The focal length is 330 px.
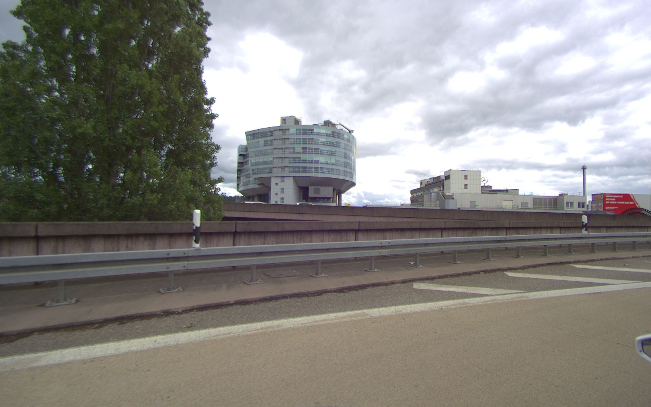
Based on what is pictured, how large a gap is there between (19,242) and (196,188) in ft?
25.1

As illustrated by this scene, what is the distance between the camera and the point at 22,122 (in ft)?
31.5

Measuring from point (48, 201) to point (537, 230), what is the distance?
52.3 feet

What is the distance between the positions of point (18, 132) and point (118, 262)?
8.43 metres

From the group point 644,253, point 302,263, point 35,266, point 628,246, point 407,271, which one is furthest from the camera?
point 628,246

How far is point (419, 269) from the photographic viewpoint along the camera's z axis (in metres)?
7.29

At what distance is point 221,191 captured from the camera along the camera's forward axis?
48.4ft

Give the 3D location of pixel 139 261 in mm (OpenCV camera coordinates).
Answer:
(-2642, 747, 4680)

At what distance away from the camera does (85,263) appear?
171 inches

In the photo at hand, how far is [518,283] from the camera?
21.4 ft

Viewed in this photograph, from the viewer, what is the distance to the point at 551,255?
974cm

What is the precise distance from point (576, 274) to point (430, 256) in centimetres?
321

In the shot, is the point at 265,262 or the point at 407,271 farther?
the point at 407,271

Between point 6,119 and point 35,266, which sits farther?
point 6,119

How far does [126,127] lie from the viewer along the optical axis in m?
10.4

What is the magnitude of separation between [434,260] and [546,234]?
413 cm

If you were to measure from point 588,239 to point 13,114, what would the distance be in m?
20.0

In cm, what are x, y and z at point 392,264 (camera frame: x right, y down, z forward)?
(149, 130, 776)

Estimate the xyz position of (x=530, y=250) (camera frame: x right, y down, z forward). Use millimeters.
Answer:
(6560, 1379, 10795)

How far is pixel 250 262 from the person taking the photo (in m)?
5.49

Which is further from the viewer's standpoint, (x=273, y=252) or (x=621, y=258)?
(x=621, y=258)

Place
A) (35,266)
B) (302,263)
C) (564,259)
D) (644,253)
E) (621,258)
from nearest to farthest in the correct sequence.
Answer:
(35,266), (302,263), (564,259), (621,258), (644,253)

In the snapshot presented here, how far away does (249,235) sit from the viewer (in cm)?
683
